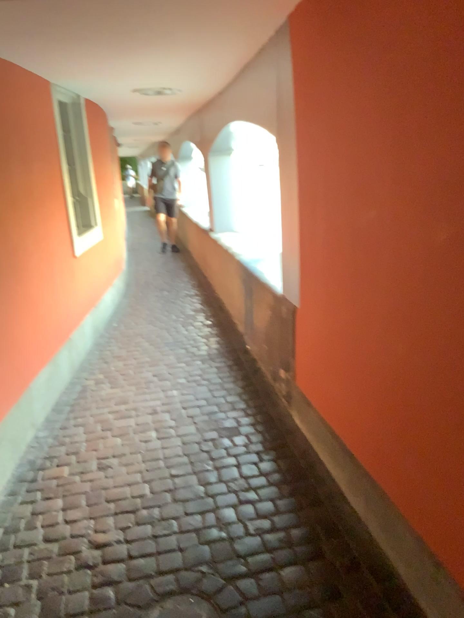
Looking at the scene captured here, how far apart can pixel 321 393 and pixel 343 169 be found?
1.04 metres

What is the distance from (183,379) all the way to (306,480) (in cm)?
137

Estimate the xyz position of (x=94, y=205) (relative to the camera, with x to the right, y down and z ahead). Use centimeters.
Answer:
(-124, -91, 464)

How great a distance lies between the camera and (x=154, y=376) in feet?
11.6

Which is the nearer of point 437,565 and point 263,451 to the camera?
point 437,565

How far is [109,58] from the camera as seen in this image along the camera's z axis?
2830mm

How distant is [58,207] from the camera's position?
3559 millimetres

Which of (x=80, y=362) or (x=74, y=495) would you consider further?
(x=80, y=362)

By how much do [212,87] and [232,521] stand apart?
3278 mm

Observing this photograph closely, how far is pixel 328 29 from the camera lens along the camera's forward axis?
1.88 meters

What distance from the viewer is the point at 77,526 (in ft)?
6.91

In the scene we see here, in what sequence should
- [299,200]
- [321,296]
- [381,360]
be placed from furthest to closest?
[299,200] > [321,296] > [381,360]

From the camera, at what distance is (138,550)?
1955mm

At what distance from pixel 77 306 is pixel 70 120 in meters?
1.40

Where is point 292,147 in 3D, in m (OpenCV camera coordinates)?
(0.28, -0.77, 2.48)

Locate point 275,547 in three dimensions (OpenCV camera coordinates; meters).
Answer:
(0.16, 0.89, 1.91)

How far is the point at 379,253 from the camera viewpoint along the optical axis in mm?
1703

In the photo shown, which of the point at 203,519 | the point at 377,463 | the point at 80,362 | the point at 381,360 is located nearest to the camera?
the point at 381,360

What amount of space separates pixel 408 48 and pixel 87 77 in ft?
8.69

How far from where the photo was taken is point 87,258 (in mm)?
4262

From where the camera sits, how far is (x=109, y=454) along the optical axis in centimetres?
261

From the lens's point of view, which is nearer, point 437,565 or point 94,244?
point 437,565

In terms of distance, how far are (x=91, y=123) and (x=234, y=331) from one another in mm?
2323
